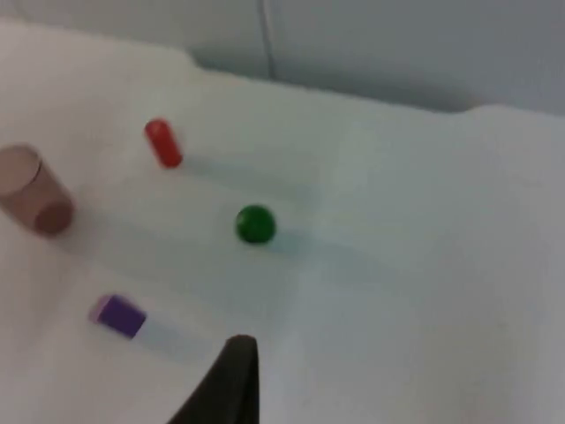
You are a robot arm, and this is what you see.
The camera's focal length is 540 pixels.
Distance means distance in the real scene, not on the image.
As the crow flies, the point at (487, 211) to the point at (40, 385) is 0.488 metres.
As the crow flies, the point at (509, 208) to the point at (487, 373) is 0.185 metres.
As the crow flies, the point at (466, 103) to the point at (464, 327) is 0.306 metres.
The picture puts the point at (464, 327) at a depth of 0.511 metres.
From the look of it, the point at (40, 385) is 0.528 metres from the camera.
